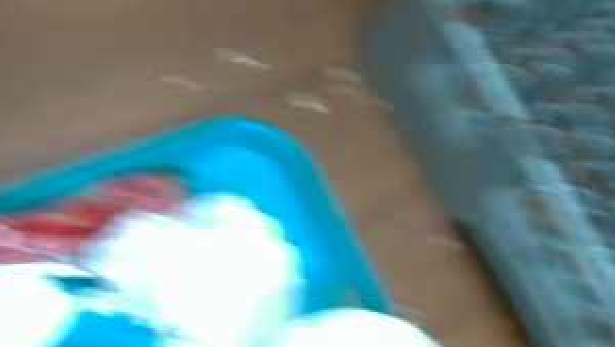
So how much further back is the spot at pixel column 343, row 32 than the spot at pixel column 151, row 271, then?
Approx. 5.8 in
